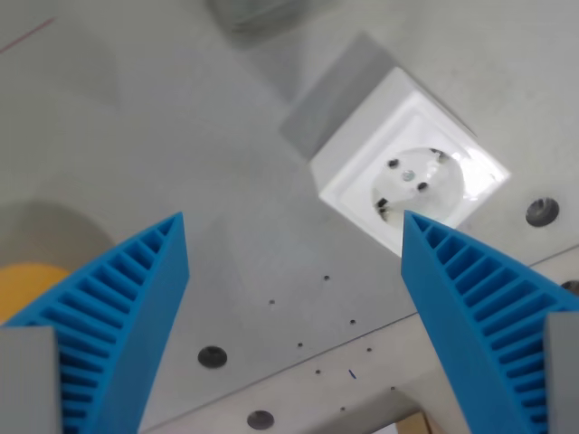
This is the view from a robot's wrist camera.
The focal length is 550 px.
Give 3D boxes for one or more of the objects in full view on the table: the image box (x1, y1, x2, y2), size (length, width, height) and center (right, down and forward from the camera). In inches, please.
1. white power socket: [310, 68, 510, 256]; [2.4, 2.4, 2.0]; [2.1, -1.0, 10.3] in

